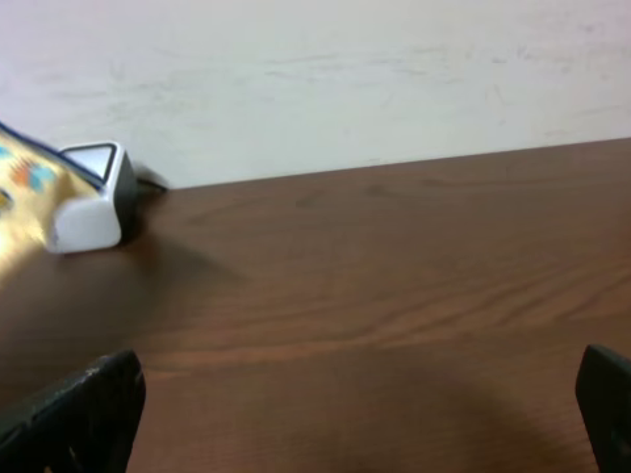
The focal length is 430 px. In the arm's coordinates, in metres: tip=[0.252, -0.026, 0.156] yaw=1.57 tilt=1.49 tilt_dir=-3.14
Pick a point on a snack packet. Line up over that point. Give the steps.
Snack packet: pixel (7, 179)
Spot straight below the gripper: below the picture
Gap right in the picture ≈ -0.179 m
Gap up in the picture ≈ 0.138 m
Picture right, in the arm's axes = (cos(yaw), sin(yaw)) = (cos(1.57), sin(1.57)) = (0.001, 1.000)
Picture up, in the arm's axes = (-sin(yaw), cos(yaw)) = (-1.000, 0.001)
Move = gap right · picture right + gap up · picture up = -0.179 · (0.001, 1.000) + 0.138 · (-1.000, 0.001) = (-0.138, -0.179) m
Goal = tip + move = (0.252, -0.026) + (-0.138, -0.179) = (0.114, -0.205) m
Length of the move = √((-0.138)² + (-0.179)²) = 0.226 m
Lined up to begin with (within 0.02 m)? 0.226 ≥ 0.02, so no
